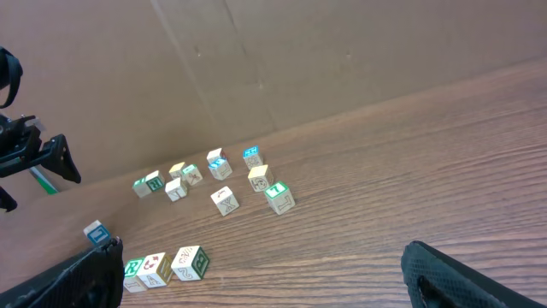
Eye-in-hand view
Does the pale football-picture cube at pixel x=191, y=261 stretch wider than 0.08 meters? Return JSON.
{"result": false}
